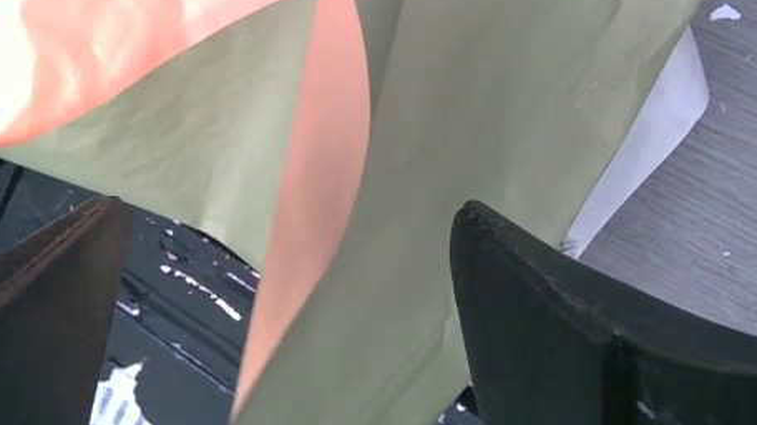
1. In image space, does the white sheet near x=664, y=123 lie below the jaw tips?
No.
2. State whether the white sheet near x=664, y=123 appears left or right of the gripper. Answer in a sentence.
The answer is right.
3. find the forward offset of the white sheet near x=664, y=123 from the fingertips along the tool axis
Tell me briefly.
Approx. 9.9 centimetres.
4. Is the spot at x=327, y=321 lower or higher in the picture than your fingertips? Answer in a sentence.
The spot at x=327, y=321 is lower in the picture.
